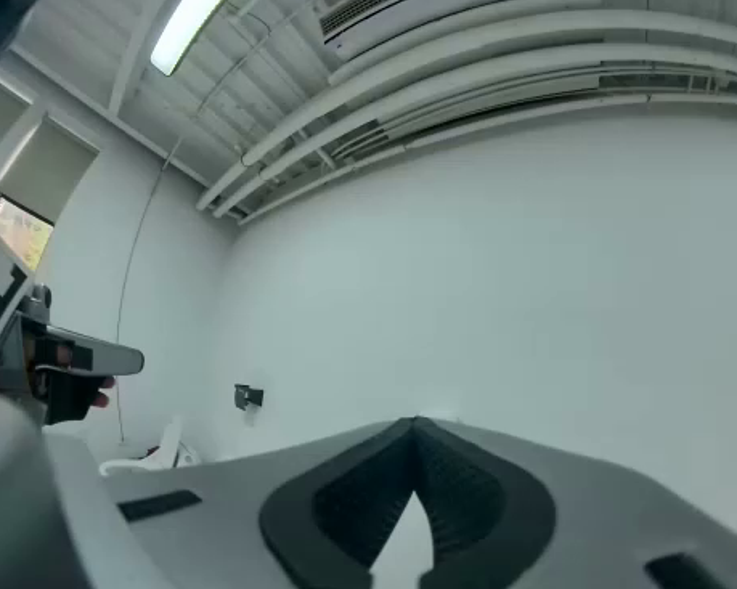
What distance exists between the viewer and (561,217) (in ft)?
2.316

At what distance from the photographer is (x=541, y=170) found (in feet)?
2.665

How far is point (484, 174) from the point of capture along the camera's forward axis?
0.979 m

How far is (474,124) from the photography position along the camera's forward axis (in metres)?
1.003

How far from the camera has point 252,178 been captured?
172.7 cm

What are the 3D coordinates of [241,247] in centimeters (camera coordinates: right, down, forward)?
(-123.9, -45.0, 227.0)

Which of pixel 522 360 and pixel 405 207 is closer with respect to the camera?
pixel 522 360

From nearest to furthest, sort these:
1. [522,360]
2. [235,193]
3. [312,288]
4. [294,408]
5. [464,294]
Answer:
[522,360] → [464,294] → [294,408] → [312,288] → [235,193]

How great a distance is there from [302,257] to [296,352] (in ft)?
1.999

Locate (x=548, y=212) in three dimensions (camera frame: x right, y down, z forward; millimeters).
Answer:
(671, -322, 742)

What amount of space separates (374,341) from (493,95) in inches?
53.03

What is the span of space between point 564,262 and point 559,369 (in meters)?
0.366

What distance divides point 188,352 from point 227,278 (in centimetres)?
75.1

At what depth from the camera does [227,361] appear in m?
1.663

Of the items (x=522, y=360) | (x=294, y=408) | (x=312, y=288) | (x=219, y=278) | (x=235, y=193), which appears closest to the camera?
(x=522, y=360)

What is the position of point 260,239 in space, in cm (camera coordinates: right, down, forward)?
(-94.0, -47.1, 205.3)

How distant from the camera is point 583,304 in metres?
0.577

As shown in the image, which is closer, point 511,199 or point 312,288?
point 511,199

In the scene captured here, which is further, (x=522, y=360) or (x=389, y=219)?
(x=389, y=219)

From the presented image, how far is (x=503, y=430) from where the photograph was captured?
1.948 feet

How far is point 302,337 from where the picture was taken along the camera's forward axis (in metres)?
1.252

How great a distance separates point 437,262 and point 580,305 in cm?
55.1

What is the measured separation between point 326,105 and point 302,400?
150.5 centimetres
